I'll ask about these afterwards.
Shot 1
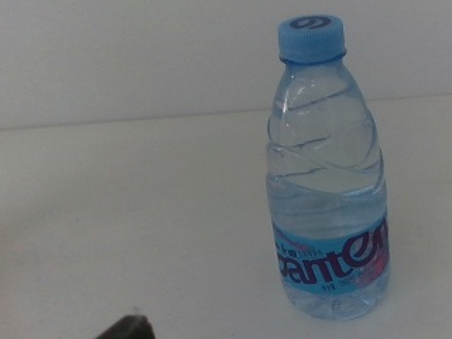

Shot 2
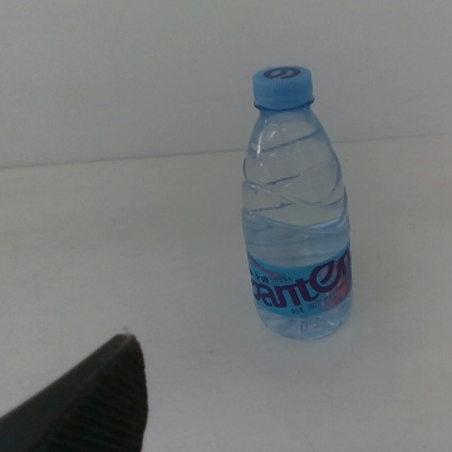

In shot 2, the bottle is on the right.
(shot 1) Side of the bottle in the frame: right.
